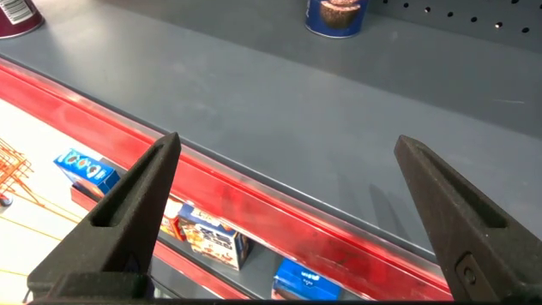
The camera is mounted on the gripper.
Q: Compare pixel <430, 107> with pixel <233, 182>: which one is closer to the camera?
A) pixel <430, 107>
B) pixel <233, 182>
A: B
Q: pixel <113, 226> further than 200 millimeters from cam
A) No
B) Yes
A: A
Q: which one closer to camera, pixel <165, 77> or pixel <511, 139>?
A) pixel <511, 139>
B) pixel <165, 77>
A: A
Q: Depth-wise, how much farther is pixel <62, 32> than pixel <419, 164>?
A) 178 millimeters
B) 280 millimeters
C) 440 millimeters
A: A
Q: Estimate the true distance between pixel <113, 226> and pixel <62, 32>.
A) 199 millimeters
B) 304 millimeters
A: B
